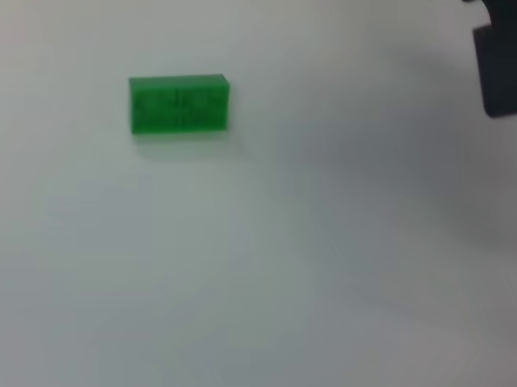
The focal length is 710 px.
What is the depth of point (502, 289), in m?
0.225
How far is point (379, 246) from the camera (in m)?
0.226
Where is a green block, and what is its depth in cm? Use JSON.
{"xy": [184, 104], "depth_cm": 22.7}
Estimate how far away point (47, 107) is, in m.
0.232
